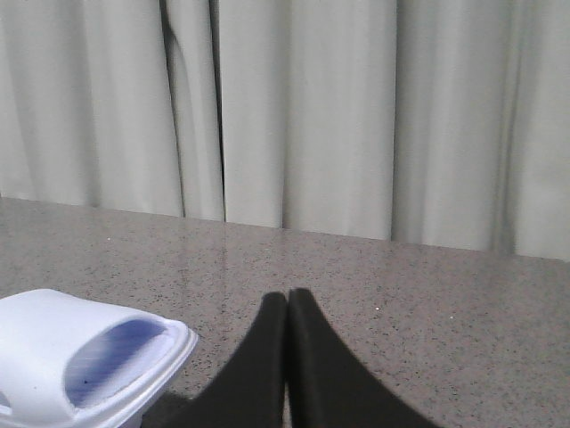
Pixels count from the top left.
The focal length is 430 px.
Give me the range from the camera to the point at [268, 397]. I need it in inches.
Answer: 2.7 in
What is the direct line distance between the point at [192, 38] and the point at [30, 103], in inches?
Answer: 12.2 in
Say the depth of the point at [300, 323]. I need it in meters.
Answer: 0.093 m
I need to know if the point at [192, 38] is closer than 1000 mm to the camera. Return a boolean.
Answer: True
